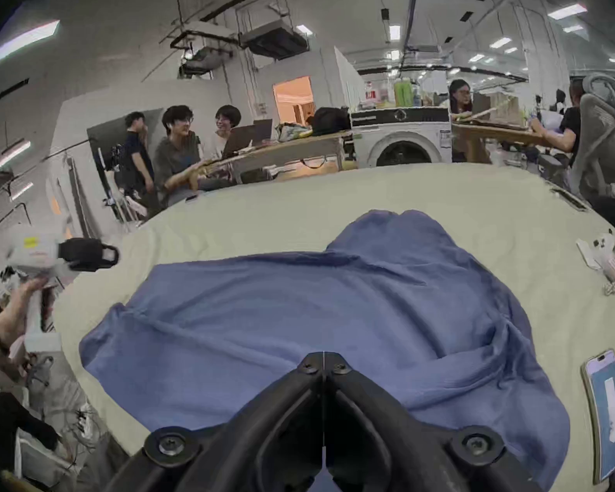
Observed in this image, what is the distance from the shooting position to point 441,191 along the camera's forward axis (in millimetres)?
547

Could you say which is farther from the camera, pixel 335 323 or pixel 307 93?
pixel 307 93

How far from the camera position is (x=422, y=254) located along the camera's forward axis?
0.959 feet

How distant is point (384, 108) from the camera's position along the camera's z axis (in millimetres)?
1067

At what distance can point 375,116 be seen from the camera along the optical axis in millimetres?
1090

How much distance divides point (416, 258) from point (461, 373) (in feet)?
0.58

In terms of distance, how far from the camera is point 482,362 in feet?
0.46

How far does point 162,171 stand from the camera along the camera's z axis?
137.6 cm

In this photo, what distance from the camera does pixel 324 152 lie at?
4.203ft

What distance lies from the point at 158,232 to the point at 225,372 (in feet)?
2.63

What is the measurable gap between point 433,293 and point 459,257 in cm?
8.5

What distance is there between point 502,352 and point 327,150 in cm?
131.2

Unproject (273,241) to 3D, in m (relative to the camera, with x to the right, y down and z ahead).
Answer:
(-0.073, -0.010, 0.467)

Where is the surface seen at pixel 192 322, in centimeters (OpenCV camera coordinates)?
(-17.0, 10.9, 28.5)

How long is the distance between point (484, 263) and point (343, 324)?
0.24 metres

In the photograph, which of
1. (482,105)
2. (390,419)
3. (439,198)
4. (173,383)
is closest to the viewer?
(390,419)

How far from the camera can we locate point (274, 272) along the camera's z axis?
0.35 meters

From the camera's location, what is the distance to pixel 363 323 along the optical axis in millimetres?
229

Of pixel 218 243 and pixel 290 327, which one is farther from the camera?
pixel 218 243

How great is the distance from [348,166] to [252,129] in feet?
2.30

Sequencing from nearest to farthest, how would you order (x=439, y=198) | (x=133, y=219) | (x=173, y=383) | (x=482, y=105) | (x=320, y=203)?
(x=173, y=383) < (x=439, y=198) < (x=320, y=203) < (x=482, y=105) < (x=133, y=219)

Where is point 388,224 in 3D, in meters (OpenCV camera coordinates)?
(0.142, -0.039, 0.369)

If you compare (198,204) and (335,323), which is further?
(198,204)
